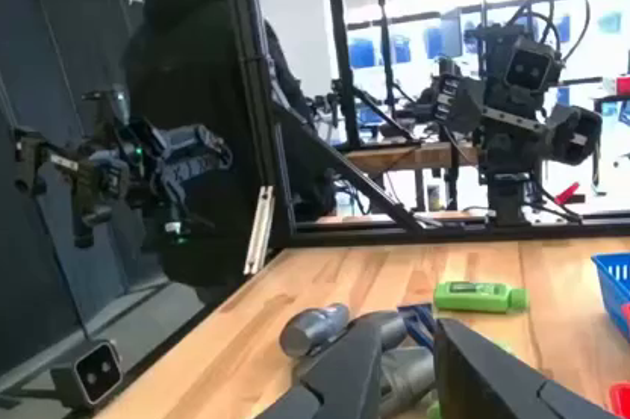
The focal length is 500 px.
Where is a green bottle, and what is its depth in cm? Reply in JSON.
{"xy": [458, 295], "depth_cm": 53.0}
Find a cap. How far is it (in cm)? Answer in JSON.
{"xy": [518, 294], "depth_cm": 52.4}
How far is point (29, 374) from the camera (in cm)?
222.9
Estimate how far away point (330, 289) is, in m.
0.641
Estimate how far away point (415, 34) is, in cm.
315.0
